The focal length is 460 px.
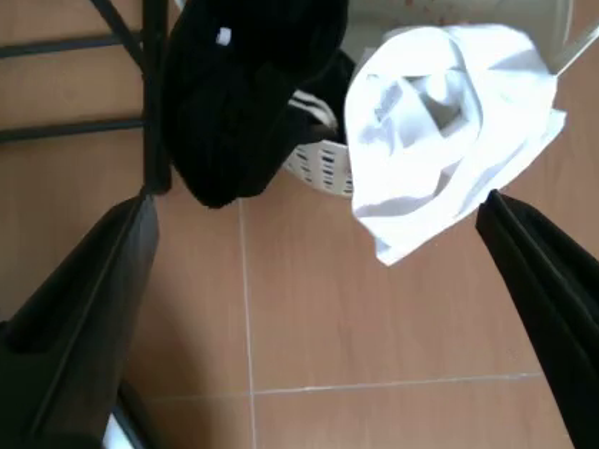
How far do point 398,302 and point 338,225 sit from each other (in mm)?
157

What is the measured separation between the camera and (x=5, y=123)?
32.88 inches

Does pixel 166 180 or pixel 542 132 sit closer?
pixel 542 132

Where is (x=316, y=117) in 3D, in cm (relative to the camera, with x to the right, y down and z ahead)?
(1.6, -10.5, 46.4)

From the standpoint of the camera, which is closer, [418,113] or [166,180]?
[418,113]

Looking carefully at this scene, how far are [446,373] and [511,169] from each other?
401 mm

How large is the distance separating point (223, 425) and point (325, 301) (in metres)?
0.250

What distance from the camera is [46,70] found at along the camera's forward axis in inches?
33.53

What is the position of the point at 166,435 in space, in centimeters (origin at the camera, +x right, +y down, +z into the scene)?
(-20.8, 32.9, 72.2)

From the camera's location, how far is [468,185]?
0.443m

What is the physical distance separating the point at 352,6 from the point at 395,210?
47.6 cm

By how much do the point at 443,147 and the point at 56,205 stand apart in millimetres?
667

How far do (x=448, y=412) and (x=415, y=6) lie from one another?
2.088ft

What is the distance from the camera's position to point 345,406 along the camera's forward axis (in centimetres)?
72.3

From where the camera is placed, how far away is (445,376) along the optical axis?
28.67 inches

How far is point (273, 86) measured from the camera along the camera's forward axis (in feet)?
1.372

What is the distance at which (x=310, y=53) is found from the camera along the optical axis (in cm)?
43.5

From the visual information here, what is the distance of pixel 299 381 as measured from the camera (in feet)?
2.405

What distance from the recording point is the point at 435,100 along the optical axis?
478mm

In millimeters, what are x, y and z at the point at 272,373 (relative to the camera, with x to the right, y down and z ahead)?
(-43, 235, 736)

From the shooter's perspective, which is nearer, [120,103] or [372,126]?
[372,126]
